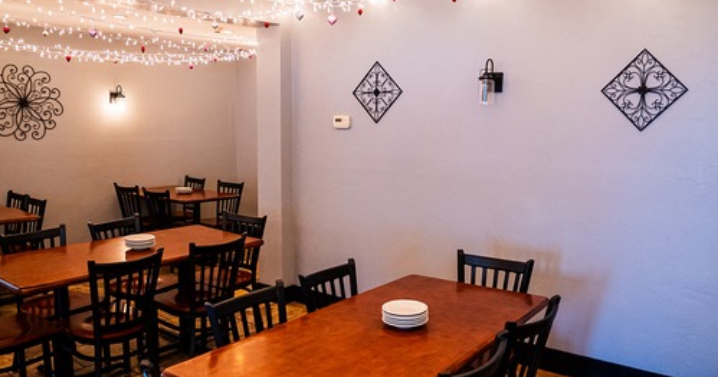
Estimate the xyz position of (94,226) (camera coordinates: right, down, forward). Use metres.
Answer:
(-1.87, 0.27, 3.97)

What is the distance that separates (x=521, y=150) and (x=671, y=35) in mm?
1067

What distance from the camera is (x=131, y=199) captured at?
258 inches

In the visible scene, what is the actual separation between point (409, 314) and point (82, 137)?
540 cm

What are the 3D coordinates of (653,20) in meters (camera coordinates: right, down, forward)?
(1.68, -0.95, 3.22)

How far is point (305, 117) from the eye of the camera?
4.95 meters

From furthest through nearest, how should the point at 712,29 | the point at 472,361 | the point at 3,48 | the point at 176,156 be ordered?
the point at 176,156, the point at 3,48, the point at 712,29, the point at 472,361

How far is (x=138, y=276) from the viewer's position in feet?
10.2

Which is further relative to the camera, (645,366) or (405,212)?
(405,212)

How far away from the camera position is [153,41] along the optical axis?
22.3 ft

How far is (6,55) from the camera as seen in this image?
5.74 m

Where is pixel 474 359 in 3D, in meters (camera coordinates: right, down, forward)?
(0.44, 0.65, 2.14)

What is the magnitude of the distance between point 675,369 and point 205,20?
4251 millimetres

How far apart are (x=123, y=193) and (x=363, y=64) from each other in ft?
11.7

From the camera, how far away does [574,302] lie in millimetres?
3627

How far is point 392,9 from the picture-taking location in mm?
4282

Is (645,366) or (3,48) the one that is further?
(3,48)

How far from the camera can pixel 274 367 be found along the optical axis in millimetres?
1933

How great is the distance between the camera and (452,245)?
4.12 metres

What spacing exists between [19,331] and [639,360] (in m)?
3.60

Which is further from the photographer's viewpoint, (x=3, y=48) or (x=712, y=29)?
(x=3, y=48)

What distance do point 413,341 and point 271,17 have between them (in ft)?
11.3

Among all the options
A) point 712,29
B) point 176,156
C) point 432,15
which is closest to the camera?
point 712,29
